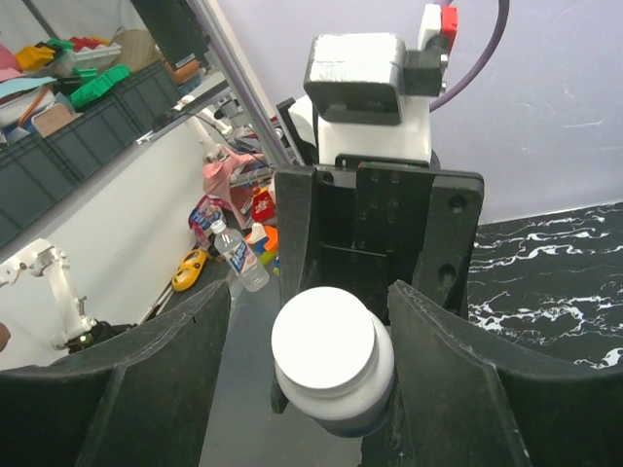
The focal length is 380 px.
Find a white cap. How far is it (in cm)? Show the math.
Pixel: (323, 340)
Edges: (272, 338), (375, 338)
Size in the image = 375 - 272 = 103 px
True size: about 3.8 cm
Depth = focal length * true size / size in the image = 380 * 3.8 / 103 = 14.0 cm
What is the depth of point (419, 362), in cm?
10.6
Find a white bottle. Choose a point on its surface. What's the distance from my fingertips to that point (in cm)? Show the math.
Where the fingertips would meet: at (308, 288), depth: about 14.9 cm
White bottle: at (230, 243), depth: about 87.9 cm
Forward = object depth - fingertip depth = 87.9 - 14.9 = 73.0 cm
Right of the fingertips: about -18.6 cm
Down from the fingertips: about -0.5 cm
Total distance = sqrt(forward^2 + right^2 + down^2) = sqrt(73.0^2 + (-18.6)^2 + (-0.5)^2) = 75.3 cm
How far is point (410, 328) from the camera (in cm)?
11.5
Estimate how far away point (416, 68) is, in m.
0.159
